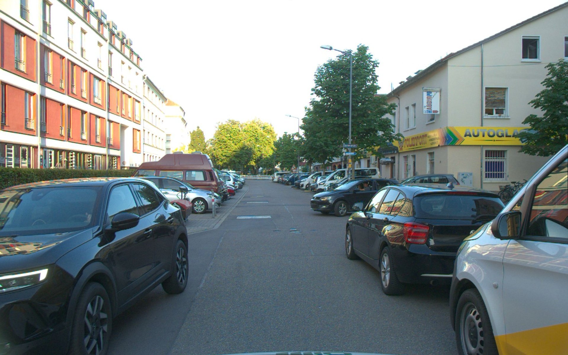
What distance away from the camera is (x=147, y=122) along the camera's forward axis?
2590 inches

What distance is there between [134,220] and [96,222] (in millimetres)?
348

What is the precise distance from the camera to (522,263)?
311cm

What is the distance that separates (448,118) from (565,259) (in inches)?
1050

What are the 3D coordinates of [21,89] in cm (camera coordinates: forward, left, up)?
(3075, 1720, 523)

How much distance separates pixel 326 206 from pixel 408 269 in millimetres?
12426

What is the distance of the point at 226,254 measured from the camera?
9430 mm

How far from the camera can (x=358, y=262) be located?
8.66 metres

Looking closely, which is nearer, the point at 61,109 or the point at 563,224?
the point at 563,224

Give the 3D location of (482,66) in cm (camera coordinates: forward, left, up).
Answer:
(2793, -1136, 602)

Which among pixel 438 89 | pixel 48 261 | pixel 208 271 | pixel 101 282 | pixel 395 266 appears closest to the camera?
pixel 48 261

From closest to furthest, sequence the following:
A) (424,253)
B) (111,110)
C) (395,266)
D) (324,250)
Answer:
(424,253) < (395,266) < (324,250) < (111,110)

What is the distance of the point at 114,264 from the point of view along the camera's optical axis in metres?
4.15

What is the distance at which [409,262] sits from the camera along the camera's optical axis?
18.9ft

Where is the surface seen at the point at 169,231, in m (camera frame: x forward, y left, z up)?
(6.00, 1.50, -0.68)

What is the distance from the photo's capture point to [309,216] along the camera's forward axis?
18164mm

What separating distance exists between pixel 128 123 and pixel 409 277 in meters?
54.0

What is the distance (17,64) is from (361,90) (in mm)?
22122

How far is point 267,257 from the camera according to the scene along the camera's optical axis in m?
9.01

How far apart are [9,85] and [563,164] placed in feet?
108

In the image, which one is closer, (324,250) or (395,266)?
(395,266)

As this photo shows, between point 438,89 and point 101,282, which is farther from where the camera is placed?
point 438,89

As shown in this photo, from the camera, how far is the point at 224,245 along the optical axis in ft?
34.5
